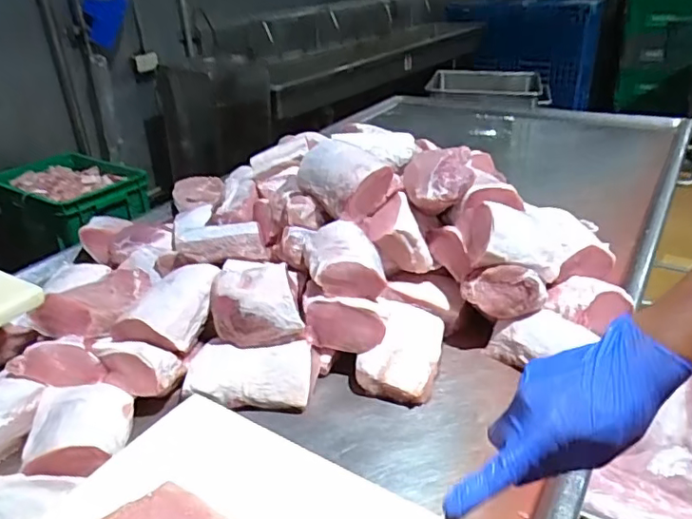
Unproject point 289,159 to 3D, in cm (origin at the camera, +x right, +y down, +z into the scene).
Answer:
(-13.2, -23.4, 131.7)

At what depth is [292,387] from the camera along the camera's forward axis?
81.0cm

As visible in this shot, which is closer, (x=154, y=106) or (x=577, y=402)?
(x=577, y=402)

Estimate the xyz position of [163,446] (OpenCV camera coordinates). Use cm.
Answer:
(-17.6, 18.0, 54.3)

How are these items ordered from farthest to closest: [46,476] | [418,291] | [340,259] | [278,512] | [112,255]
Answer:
[112,255]
[418,291]
[340,259]
[46,476]
[278,512]

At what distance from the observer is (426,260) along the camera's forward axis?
38.33 inches

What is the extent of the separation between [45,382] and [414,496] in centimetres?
54.2

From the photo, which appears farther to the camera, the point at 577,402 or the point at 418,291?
the point at 418,291

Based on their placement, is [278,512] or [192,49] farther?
[192,49]

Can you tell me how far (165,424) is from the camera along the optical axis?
0.566 m

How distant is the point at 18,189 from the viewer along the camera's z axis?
1.919 meters

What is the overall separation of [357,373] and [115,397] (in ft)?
1.132

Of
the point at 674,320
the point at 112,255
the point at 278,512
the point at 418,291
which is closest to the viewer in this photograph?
the point at 674,320

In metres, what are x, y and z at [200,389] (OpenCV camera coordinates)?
(-0.212, 0.188, 0.817)

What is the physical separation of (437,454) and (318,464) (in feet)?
0.929

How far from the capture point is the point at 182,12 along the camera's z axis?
2478mm

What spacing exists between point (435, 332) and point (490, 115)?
143.0cm

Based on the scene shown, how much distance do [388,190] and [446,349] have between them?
286mm

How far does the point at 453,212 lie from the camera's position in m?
0.978

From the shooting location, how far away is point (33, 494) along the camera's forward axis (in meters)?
0.634

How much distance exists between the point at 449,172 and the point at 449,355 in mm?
306

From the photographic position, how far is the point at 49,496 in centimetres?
62.7

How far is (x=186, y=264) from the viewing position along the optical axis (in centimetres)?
96.0
